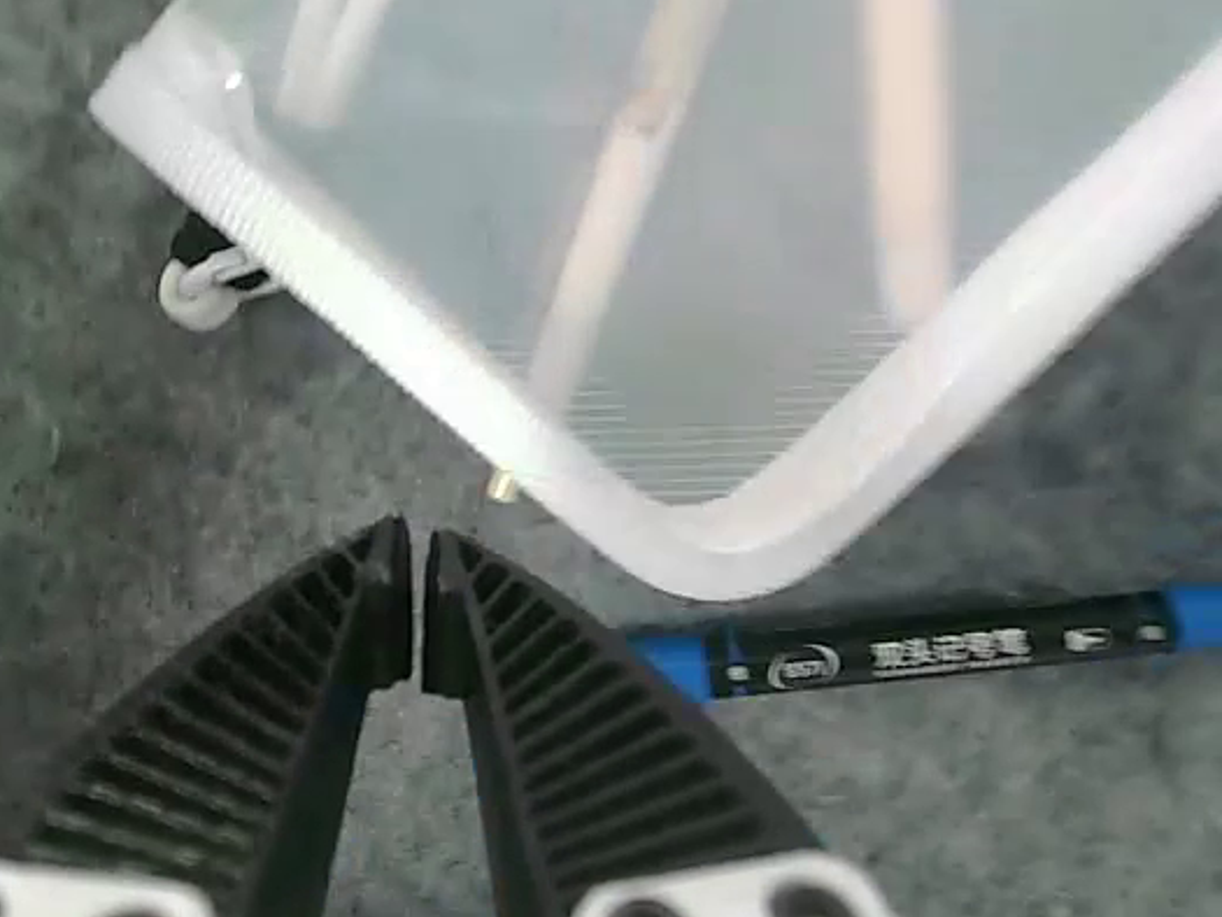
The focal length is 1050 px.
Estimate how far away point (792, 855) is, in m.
0.082
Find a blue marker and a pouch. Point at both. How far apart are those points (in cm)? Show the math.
Blue marker: at (897, 648), depth ≈ 17.7 cm
Pouch: at (732, 154), depth ≈ 17.8 cm
Offset across the image ≈ 8.8 cm
Depth offset = 17.8 − 17.7 = 0.1 cm
Distance = √(offset across the image² + depth offset²) = √(8.8² + 0.1²) = 8.8 cm
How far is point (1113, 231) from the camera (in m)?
0.147
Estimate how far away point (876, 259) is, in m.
0.177
